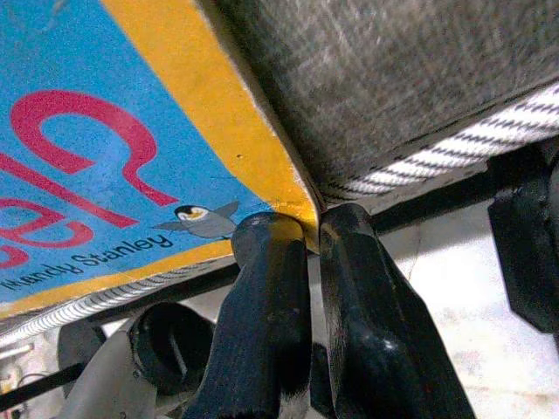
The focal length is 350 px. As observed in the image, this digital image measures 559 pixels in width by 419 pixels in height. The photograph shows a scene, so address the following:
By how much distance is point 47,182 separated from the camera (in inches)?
3.40

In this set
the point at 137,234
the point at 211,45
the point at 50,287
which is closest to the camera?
the point at 211,45

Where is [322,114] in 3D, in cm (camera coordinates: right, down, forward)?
(0.9, -2.1, 7.9)

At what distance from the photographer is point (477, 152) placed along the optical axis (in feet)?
0.269

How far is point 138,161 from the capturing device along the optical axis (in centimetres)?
7.9

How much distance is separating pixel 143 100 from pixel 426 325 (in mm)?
66

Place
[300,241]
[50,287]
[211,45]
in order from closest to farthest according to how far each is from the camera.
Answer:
[211,45], [300,241], [50,287]

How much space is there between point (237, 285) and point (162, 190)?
3.5 cm

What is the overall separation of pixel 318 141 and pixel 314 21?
0.029 metres

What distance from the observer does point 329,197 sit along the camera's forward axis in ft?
0.341

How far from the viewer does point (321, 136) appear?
0.277 ft

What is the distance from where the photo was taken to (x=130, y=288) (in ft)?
0.563

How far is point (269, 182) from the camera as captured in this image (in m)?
0.085

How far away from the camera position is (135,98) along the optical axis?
2.58 inches

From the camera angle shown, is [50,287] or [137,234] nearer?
[137,234]

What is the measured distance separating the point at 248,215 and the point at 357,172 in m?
0.032

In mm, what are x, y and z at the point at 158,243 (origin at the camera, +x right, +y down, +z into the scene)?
(-40, 12, 116)

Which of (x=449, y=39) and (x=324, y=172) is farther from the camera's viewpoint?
(x=324, y=172)

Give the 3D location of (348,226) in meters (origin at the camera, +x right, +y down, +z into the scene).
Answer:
(0.015, 0.004, 0.080)

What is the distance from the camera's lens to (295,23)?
0.063m

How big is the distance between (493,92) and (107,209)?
0.319 feet

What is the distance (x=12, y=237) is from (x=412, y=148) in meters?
0.122

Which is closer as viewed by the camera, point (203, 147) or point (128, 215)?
point (203, 147)
